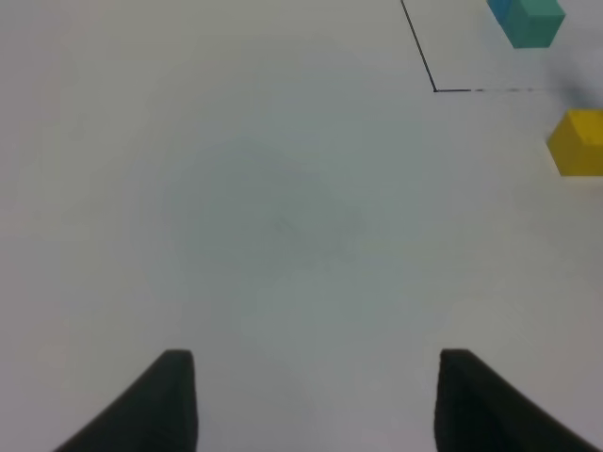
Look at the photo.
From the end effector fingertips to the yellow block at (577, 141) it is 422 millimeters.
